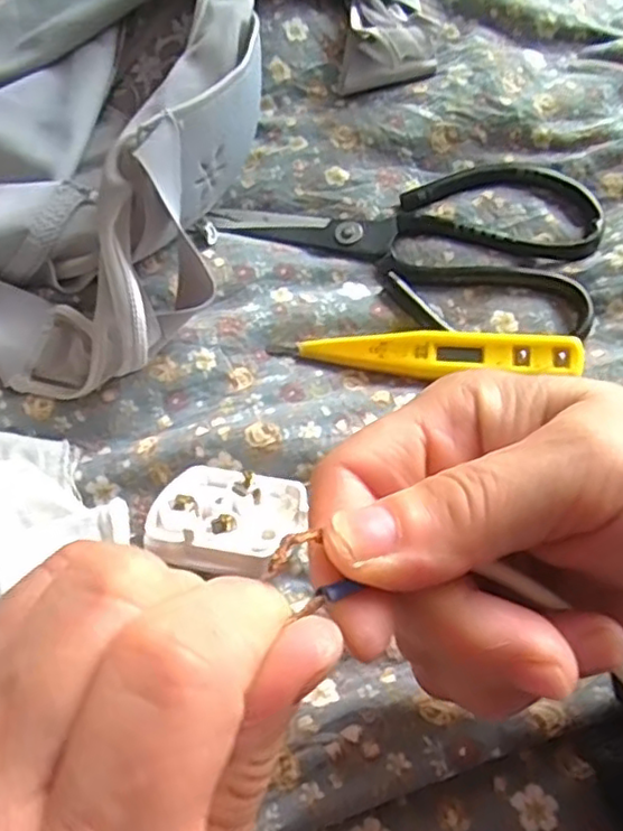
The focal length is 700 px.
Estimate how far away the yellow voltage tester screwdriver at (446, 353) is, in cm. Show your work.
Edges: (277, 355), (586, 355)
True span across the line of sight: about 12.4 cm
Apparent span = 586 - 277 = 309 px
Depth = focal length * true span / apparent span = 700 * 12.4 / 309 = 28.1 cm
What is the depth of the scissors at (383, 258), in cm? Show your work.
Edges: (204, 228), (594, 253)
True span across the line of sight: about 17.6 cm
Apparent span = sqrt((594 - 204)^2 + (253 - 228)^2) = 391 px
Depth = focal length * true span / apparent span = 700 * 17.6 / 391 = 31.5 cm
